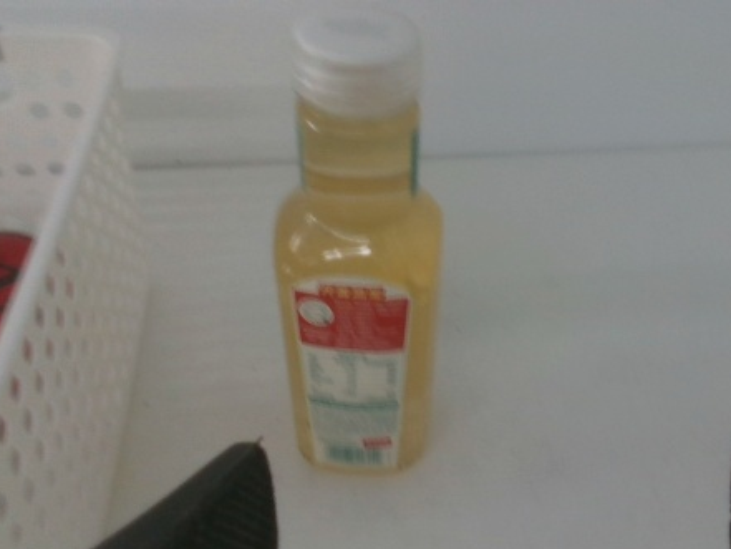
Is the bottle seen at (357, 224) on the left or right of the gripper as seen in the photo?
Left
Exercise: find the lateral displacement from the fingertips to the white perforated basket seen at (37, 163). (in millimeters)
Left: 220 mm
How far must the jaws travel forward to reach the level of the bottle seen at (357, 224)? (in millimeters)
142 mm
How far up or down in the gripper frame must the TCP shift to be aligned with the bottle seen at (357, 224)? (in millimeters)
Up: 6 mm
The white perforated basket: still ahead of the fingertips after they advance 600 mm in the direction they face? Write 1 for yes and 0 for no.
0
